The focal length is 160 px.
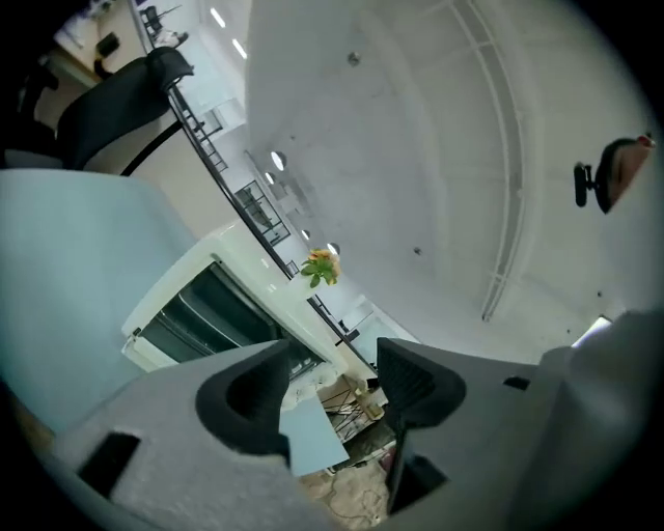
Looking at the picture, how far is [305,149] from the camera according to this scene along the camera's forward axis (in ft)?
12.13

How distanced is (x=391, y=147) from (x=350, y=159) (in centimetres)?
106.2

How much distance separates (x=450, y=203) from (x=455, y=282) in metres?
1.75

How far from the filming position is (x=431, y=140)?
1.72m

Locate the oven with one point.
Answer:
[214, 309]

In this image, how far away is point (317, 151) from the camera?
3509 mm

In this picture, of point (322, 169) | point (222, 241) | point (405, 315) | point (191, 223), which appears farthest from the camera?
point (322, 169)

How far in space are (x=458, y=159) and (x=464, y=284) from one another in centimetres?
243.8

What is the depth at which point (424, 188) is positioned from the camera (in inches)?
90.39

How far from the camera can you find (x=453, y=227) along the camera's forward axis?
2.28 meters

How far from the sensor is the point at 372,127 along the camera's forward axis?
2.20m

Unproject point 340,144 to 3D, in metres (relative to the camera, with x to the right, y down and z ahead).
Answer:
(0.227, -2.611, 2.930)

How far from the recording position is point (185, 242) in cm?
48.5

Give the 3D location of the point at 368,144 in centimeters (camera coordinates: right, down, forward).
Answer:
(73.4, -228.2, 251.9)

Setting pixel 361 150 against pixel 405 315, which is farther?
pixel 405 315

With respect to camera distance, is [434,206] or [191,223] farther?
[434,206]

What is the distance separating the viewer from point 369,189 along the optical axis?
3244 mm

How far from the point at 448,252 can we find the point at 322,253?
128.10 inches
